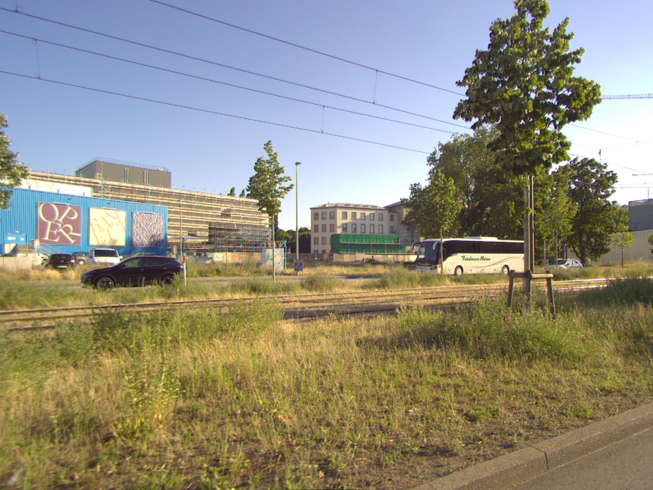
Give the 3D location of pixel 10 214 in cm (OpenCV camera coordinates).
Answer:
(-3260, -296, 4176)

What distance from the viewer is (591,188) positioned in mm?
58321

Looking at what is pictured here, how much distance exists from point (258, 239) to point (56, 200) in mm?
24831

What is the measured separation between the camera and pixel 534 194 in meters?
44.5

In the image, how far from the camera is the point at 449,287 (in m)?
16.5

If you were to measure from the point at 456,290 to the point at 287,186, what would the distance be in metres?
8.00

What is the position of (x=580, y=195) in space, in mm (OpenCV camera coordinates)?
(38238, -7104, 60341)

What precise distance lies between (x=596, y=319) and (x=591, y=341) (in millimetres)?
1876

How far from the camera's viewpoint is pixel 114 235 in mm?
50496

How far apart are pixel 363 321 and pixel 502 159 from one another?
4119 millimetres

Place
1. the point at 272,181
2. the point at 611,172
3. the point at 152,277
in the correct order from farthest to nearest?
the point at 611,172 → the point at 272,181 → the point at 152,277

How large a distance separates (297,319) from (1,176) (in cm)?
1146

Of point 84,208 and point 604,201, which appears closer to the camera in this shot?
point 84,208

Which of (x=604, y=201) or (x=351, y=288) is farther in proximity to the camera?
(x=604, y=201)

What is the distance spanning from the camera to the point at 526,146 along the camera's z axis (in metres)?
6.55

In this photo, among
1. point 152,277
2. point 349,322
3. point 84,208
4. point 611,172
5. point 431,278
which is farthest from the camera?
point 611,172

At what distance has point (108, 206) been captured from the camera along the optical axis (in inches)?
1966

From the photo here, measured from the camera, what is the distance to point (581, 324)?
7.27 m

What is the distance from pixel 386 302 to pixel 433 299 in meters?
1.75

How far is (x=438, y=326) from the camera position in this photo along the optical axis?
6616 millimetres

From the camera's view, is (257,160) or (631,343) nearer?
(631,343)

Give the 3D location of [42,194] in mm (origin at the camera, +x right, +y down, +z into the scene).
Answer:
(-31043, -5246, 44165)

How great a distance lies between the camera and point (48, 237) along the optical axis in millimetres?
44481
